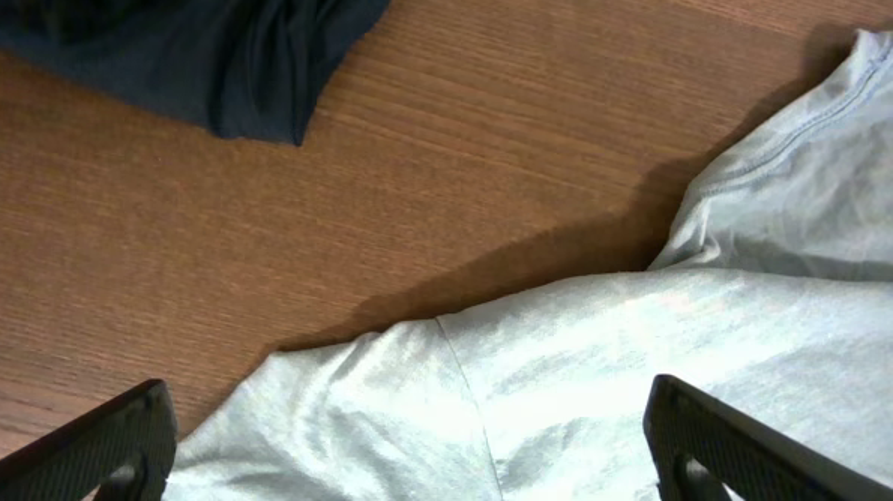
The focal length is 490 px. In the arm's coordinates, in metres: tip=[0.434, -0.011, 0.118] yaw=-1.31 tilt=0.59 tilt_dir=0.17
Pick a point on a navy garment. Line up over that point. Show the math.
Navy garment: at (210, 41)
Spot straight below the gripper: (393, 342)
Offset right in the image ≈ -0.076 m
Offset up in the image ≈ 0.121 m
Image right, in the arm's axes = (cos(yaw), sin(yaw)) = (cos(-1.31), sin(-1.31)) = (0.258, -0.966)
Image up, in the arm's axes = (-sin(yaw), cos(yaw)) = (0.966, 0.258)
Move = offset right × image right + offset up × image up = -0.076 × (0.258, -0.966) + 0.121 × (0.966, 0.258) = (0.097, 0.105) m
New position = tip + move = (0.434, -0.011) + (0.097, 0.105) = (0.531, 0.094) m
Length of the move = √(0.097² + 0.105²) = 0.143 m
Lined up before moving (within 0.02 m)? 0.143 ≥ 0.02, so no
